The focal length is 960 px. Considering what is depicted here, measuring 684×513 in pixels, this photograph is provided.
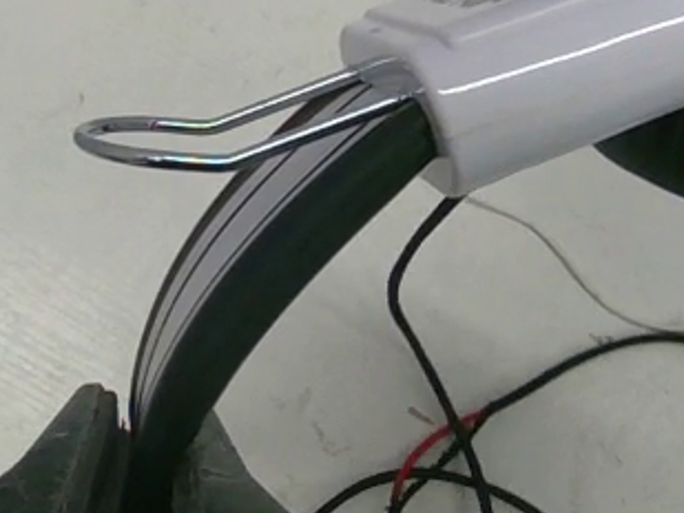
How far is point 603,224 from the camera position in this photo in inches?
18.36

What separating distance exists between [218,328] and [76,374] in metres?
0.304

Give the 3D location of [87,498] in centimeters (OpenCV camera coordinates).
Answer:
(-2.6, 2.5, 9.3)

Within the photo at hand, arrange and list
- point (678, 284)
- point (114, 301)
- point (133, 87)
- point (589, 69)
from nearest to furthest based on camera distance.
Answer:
point (589, 69), point (114, 301), point (133, 87), point (678, 284)

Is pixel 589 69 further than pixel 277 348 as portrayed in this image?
No

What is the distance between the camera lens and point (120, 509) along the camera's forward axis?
103mm

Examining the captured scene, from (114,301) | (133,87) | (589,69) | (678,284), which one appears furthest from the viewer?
(678,284)

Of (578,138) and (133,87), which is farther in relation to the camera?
(133,87)

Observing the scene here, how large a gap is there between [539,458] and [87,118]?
0.247m

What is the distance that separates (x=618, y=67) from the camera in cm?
10.0

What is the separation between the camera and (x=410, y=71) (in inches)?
3.88

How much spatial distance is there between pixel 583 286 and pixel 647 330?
1.39 inches

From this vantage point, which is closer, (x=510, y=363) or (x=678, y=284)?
(x=510, y=363)

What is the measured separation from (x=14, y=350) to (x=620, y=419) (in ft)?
0.873

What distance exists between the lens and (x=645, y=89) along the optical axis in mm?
102

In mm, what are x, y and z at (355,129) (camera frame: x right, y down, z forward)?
(1, -13, 101)

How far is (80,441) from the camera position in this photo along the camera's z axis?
11.0cm

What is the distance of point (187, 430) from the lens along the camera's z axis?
0.105 metres

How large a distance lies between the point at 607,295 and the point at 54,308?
24.8 cm

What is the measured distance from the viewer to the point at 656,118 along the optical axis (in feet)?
0.384

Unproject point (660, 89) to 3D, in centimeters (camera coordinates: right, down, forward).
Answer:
(3.1, -1.6, 10.2)

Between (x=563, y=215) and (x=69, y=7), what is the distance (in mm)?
245

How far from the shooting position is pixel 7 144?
40.3cm
